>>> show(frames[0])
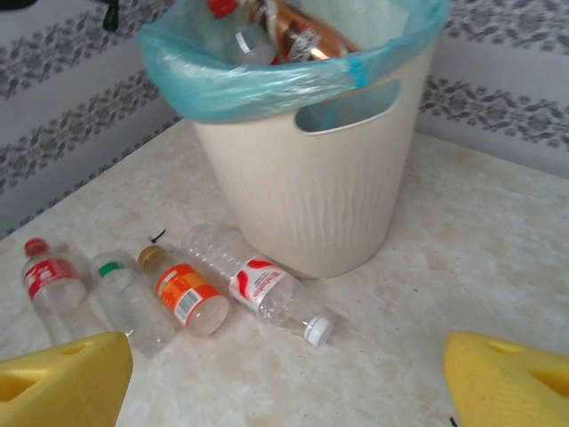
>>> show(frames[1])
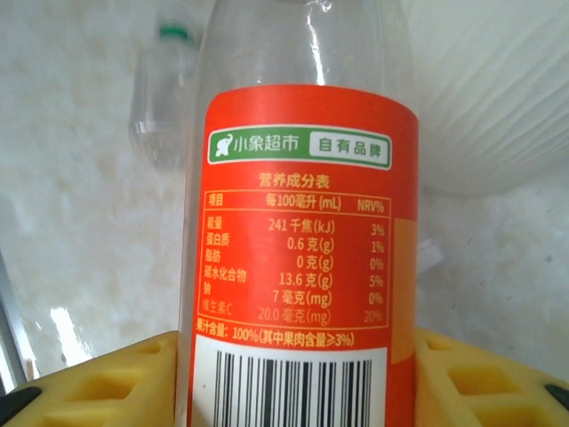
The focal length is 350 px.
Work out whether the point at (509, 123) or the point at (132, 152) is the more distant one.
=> The point at (132, 152).
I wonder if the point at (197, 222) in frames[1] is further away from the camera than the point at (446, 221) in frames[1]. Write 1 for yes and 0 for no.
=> 0
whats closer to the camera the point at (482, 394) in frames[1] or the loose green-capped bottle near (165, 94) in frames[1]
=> The point at (482, 394) in frames[1].
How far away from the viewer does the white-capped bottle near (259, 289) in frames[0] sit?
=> 15.6 inches.
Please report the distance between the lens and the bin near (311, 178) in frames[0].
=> 12.1 inches.
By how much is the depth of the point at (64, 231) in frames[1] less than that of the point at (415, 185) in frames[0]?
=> 10.7 inches.
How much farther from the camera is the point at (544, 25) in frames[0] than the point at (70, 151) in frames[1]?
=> 5.0 inches.
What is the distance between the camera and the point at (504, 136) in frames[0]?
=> 22.0 inches.
